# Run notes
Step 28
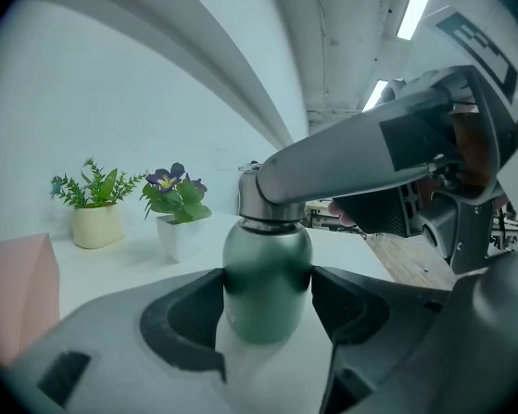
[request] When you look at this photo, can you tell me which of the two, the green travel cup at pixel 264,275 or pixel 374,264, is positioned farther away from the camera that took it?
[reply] Pixel 374,264.
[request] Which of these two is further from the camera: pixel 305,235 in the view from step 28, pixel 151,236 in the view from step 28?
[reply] Pixel 151,236 in the view from step 28.
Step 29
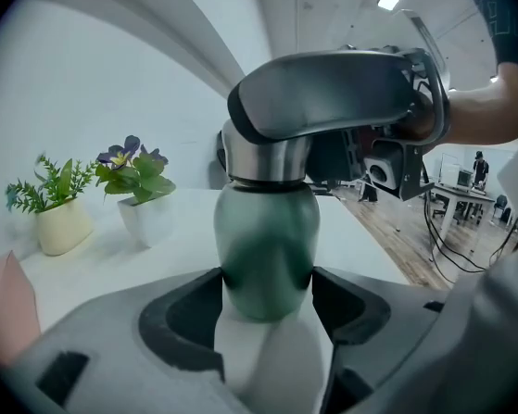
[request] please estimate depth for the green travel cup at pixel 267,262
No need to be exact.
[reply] 7 cm.
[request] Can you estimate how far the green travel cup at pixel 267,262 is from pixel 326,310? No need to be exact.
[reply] 5 cm.
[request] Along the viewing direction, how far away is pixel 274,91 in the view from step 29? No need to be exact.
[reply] 3 cm.
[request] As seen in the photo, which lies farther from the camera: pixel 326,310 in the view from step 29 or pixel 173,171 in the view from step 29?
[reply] Pixel 173,171 in the view from step 29.
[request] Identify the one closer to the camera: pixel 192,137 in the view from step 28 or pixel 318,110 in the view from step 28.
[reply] Pixel 192,137 in the view from step 28.
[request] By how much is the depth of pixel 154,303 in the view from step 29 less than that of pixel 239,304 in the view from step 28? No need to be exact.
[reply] 4 cm.
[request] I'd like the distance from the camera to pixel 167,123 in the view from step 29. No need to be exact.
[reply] 45 cm.
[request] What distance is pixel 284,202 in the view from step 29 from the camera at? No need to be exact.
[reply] 6 cm.
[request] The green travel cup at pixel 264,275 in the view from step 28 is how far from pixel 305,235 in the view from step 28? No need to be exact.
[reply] 3 cm.
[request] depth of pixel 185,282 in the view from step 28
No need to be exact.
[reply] 6 cm.
